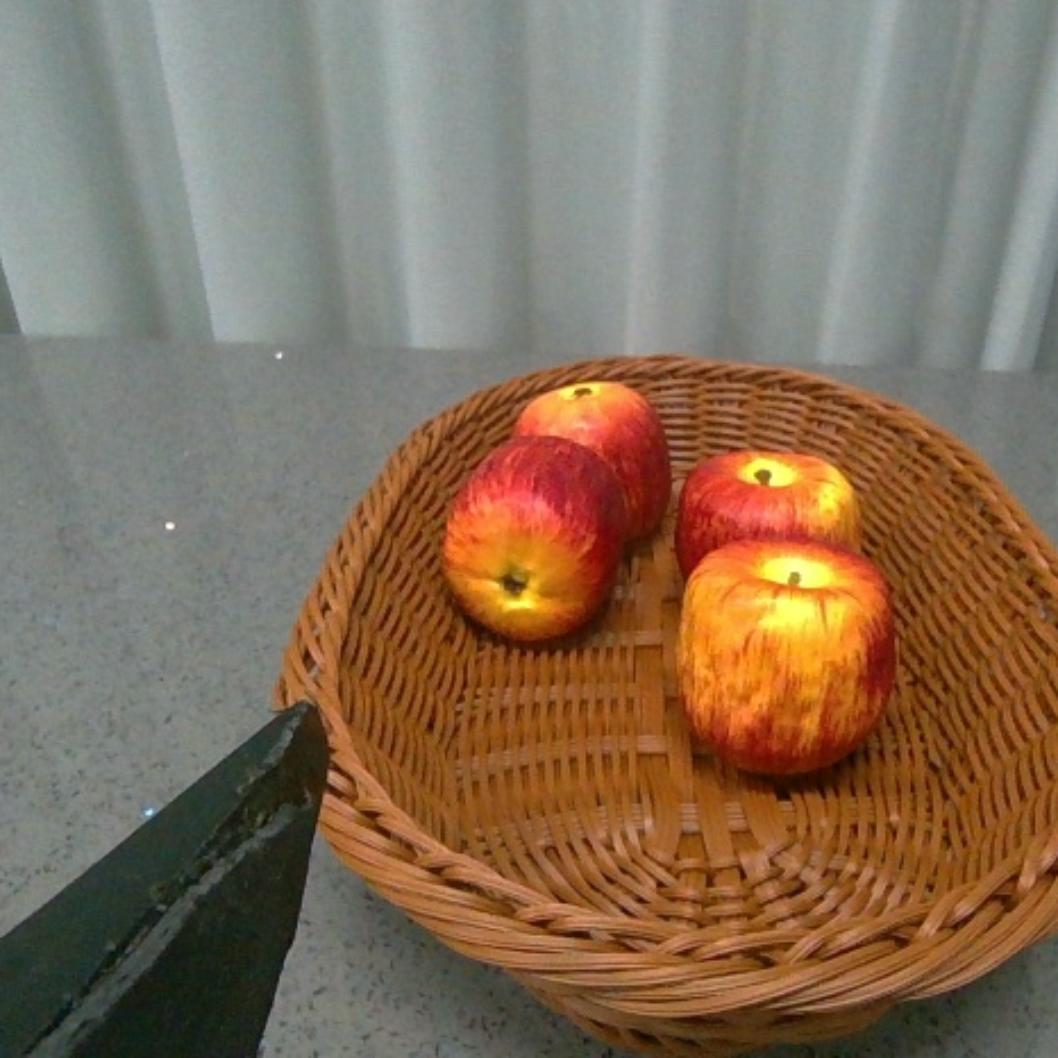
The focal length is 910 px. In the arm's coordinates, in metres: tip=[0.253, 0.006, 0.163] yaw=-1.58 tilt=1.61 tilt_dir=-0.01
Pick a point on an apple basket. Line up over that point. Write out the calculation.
Apple basket: pixel (523, 795)
Where the gripper would land: below the image
Offset right in the image ≈ -0.032 m
Offset up in the image ≈ 0.128 m
Image right, in the arm's axes = (cos(yaw), sin(yaw)) = (cos(-1.58), sin(-1.58)) = (-0.009, -1.000)
Image up, in the arm's axes = (-sin(yaw), cos(yaw)) = (1.000, -0.009)
Move = offset right × image right + offset up × image up = -0.032 × (-0.009, -1.000) + 0.128 × (1.000, -0.009) = (0.128, 0.031) m
Target = tip + move = (0.253, 0.006) + (0.128, 0.031) = (0.381, 0.037) m
Length of the move = √(0.128² + 0.031²) = 0.132 m
Lined up to begin with (within 0.02 m)? 0.132 ≥ 0.02, so no
